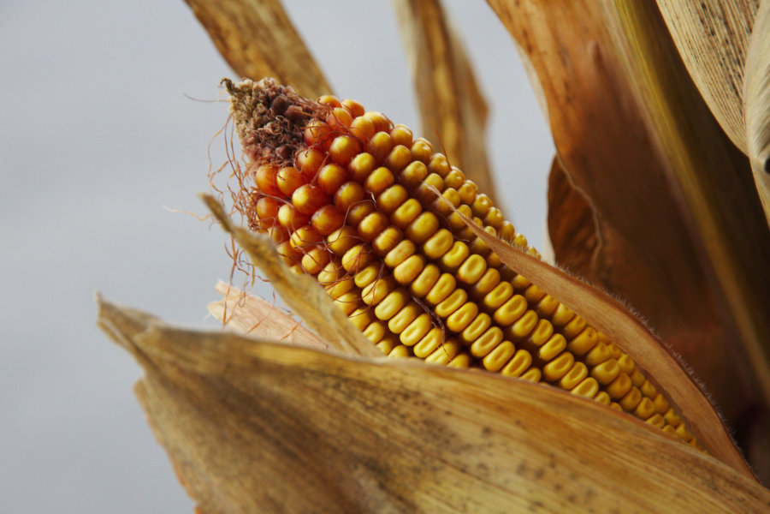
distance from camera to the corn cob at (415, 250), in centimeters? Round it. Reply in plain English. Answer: Depth: 22 centimetres.
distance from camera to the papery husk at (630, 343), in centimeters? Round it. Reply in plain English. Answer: Depth: 22 centimetres.
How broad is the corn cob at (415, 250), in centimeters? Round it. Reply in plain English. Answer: Approximately 4 centimetres.
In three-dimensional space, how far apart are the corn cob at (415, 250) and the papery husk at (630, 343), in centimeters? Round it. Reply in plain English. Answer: The distance is about 5 centimetres.
